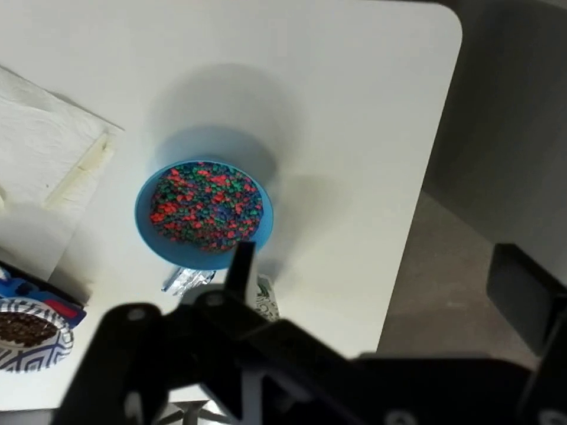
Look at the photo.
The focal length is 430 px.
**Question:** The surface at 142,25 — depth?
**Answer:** 19.1 inches

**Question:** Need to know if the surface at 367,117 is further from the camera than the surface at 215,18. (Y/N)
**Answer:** Y

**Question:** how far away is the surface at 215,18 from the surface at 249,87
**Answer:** 3.4 inches

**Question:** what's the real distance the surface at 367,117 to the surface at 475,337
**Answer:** 75.3 inches

